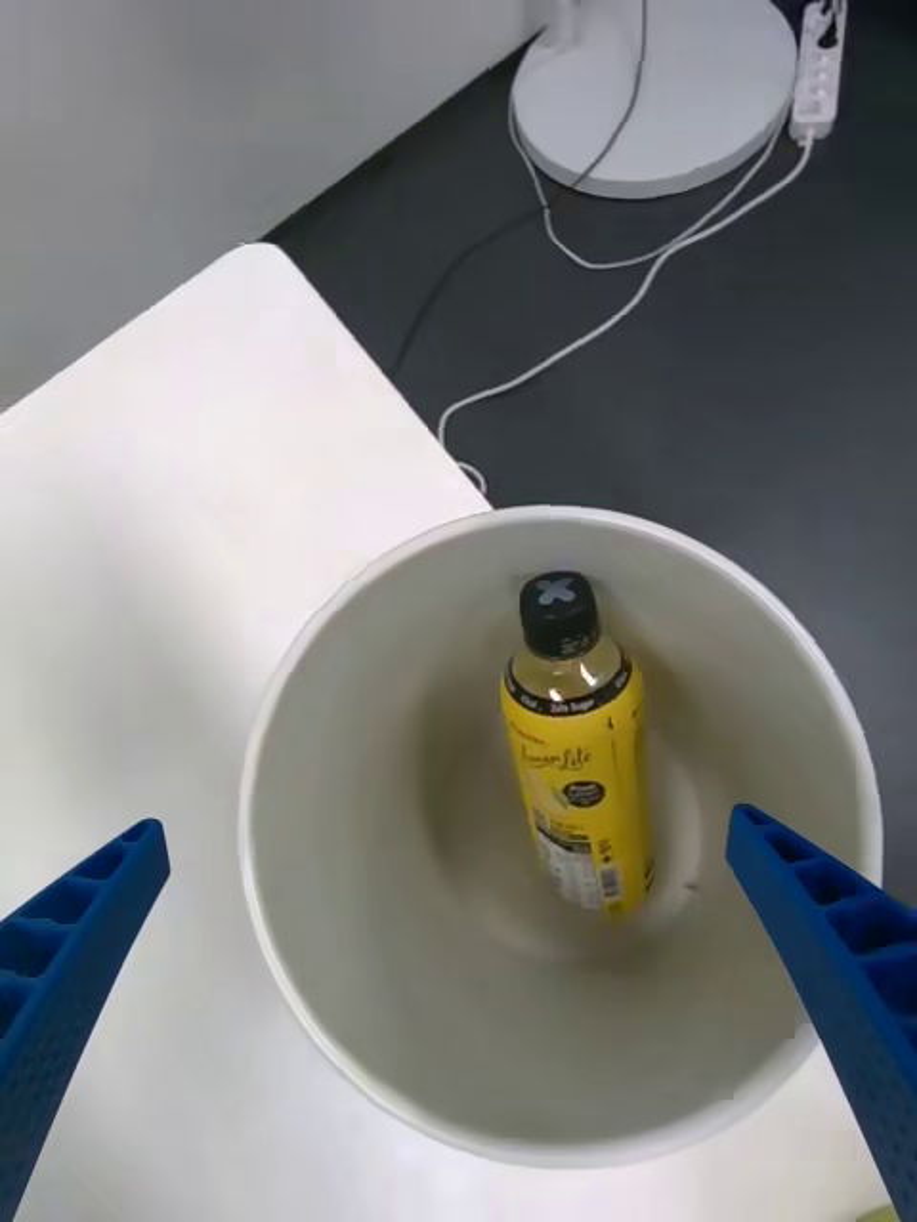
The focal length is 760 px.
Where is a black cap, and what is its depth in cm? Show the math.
Location: (553, 613)
Opposite edges: (552, 572), (566, 658)
Apparent span = sqrt((566 - 552)^2 + (658 - 572)^2) = 87 px
Actual span: about 3.5 cm
Distance = focal length * actual span / apparent span = 760 * 3.5 / 87 = 30.6 cm
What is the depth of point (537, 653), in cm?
30.4
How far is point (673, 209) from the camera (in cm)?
147.1
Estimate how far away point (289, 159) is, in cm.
155.7
